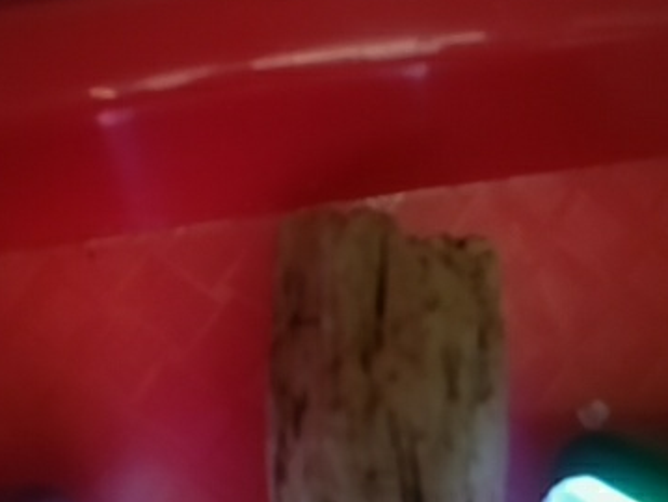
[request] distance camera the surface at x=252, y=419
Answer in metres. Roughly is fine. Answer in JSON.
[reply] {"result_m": 0.09}
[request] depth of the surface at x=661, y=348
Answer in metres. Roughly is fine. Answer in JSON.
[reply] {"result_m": 0.09}
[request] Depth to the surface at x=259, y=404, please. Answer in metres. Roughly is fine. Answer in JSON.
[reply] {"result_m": 0.09}
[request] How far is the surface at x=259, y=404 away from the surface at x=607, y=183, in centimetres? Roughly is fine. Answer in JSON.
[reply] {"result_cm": 6}
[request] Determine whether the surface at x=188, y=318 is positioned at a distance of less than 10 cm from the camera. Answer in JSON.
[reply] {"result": true}
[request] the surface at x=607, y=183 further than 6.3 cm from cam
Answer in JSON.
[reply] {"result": true}
